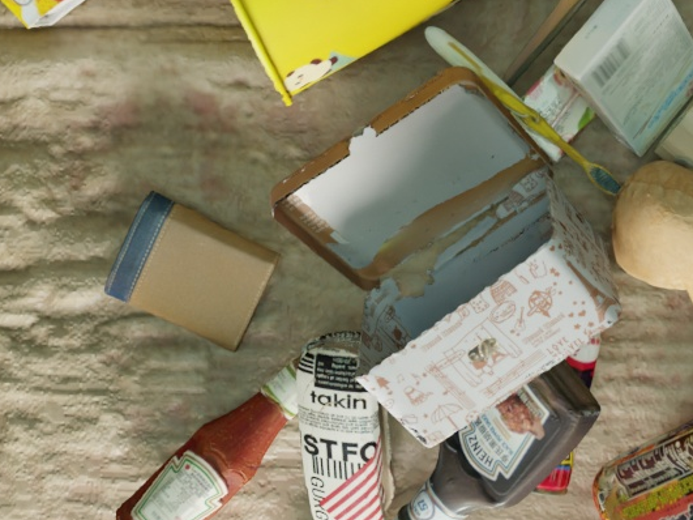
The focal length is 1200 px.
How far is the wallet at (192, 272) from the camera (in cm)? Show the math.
Opposite edges: (123, 239), (259, 303)
True size parallel to the image plane ≈ 11.6 cm
Size in the image = √((259 − 123)² + (303 − 239)²) = 150 px
Distance from the camera = focal length × true size / size in the image = 1200 × 11.6 / 150 = 92.8 cm
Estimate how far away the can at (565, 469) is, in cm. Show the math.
Opposite edges: (589, 340), (553, 494)
True size parallel to the image plane ≈ 11.9 cm
Size in the image = √((589 − 553)² + (494 − 340)²) = 158 px
Distance from the camera = focal length × true size / size in the image = 1200 × 11.9 / 158 = 90.4 cm
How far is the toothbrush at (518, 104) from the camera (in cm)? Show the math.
Opposite edges: (425, 28), (618, 193)
True size parallel to the image plane ≈ 18.2 cm
Size in the image = √((618 − 425)² + (193 − 28)²) = 254 px
Distance from the camera = focal length × true size / size in the image = 1200 × 18.2 / 254 = 86.0 cm
